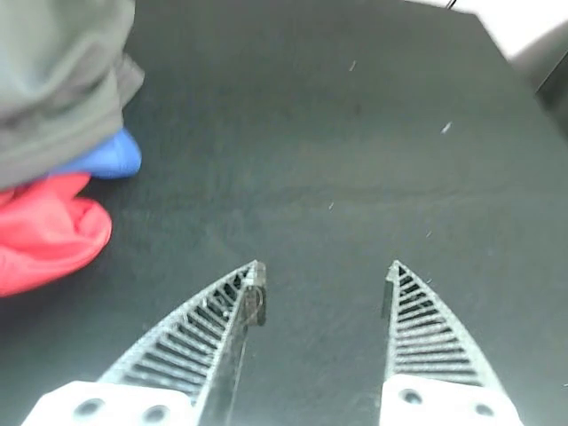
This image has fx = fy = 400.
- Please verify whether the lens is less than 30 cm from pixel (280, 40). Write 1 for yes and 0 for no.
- 0
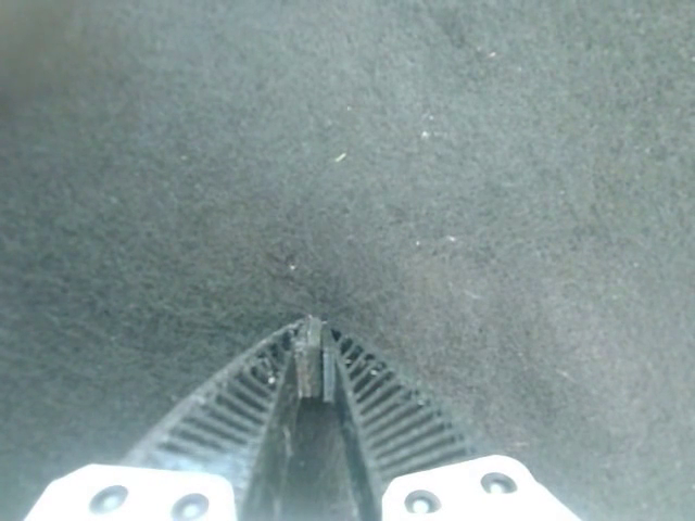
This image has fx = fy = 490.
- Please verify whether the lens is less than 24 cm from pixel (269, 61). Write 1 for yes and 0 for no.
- 1
